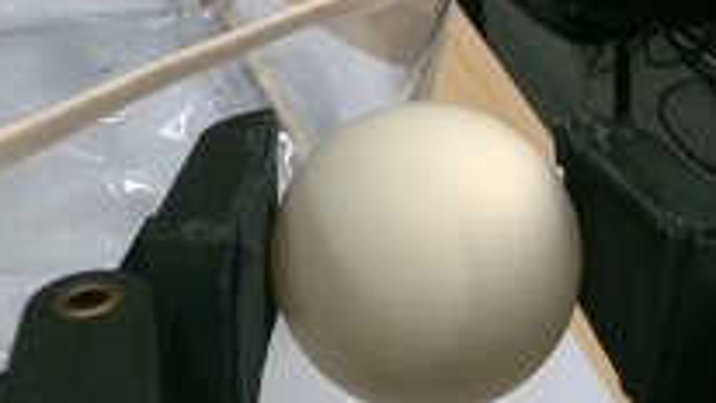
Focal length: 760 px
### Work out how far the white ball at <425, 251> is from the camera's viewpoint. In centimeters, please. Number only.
8.4

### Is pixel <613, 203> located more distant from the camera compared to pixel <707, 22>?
no

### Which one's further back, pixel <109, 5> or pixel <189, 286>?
pixel <109, 5>

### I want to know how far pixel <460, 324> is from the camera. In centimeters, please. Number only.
8.4

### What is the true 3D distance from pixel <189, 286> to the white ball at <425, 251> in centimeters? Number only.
2.6

